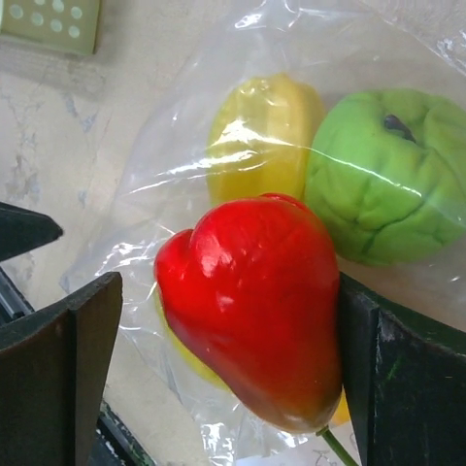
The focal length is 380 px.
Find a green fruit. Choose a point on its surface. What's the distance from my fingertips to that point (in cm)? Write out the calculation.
Where the fingertips would meet: at (222, 278), depth ≈ 15.0 cm
Green fruit: at (397, 175), depth ≈ 11.9 cm
Forward = object depth - fingertip depth = 11.9 - 15.0 = -3.1 cm
Right of the fingertips ≈ 5.5 cm
Down from the fingertips ≈ -3.6 cm
Distance = sqrt(forward^2 + right^2 + down^2) = sqrt((-3.1)^2 + 5.5^2 + (-3.6)^2) = 7.3 cm
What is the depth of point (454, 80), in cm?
16.3
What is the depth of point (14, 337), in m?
0.084
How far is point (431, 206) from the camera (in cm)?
11.8
